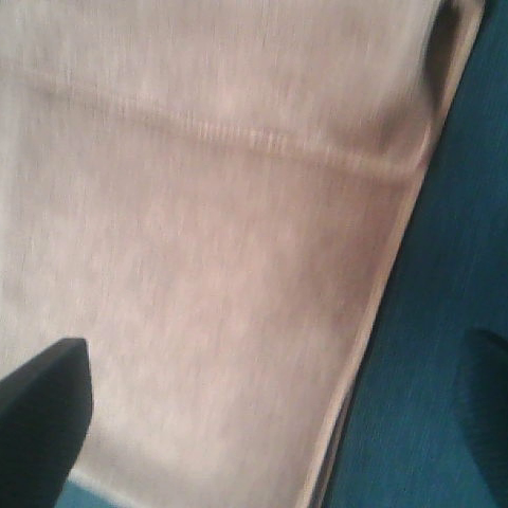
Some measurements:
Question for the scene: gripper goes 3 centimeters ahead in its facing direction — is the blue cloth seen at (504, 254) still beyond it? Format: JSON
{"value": true}
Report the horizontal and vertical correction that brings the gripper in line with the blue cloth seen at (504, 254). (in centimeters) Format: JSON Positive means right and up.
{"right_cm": 7.5, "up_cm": 0.7}
